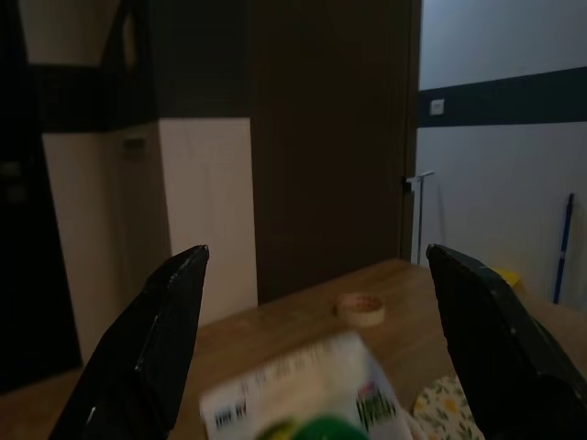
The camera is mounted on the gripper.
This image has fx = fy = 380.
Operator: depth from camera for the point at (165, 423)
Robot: It's about 7.5 cm away.
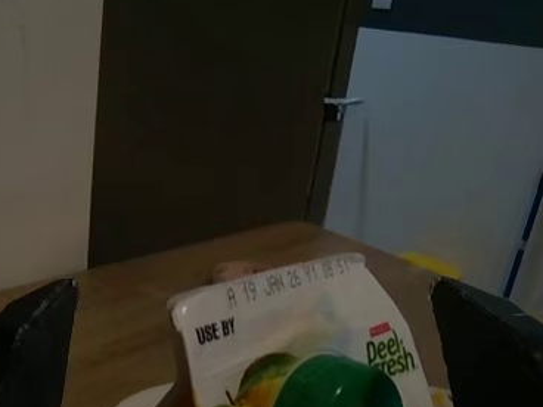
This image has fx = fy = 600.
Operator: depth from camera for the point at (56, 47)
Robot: It's about 54.1 cm away.
